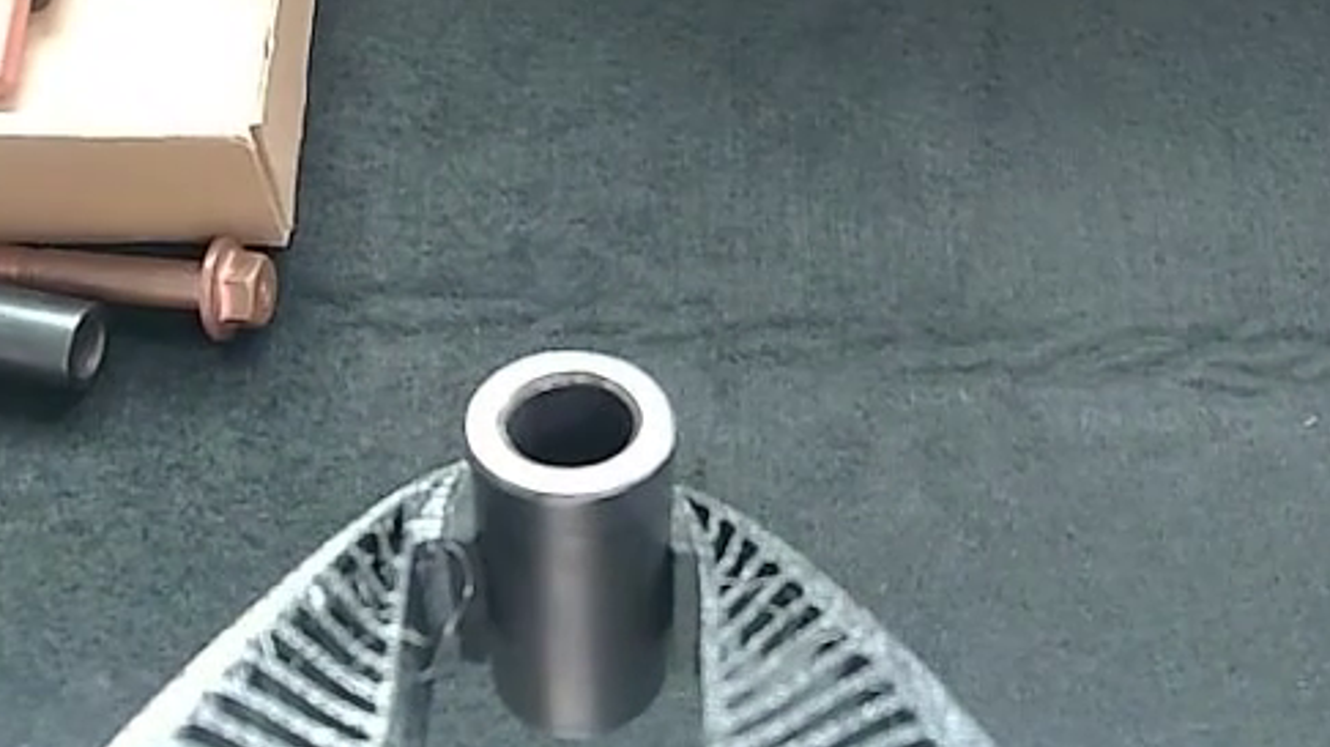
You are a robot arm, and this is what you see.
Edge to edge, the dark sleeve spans 0.7 inches.
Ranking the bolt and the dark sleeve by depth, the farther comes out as the bolt.
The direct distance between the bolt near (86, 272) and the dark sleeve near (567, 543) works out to 7.0 inches.
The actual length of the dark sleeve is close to 1.6 inches.
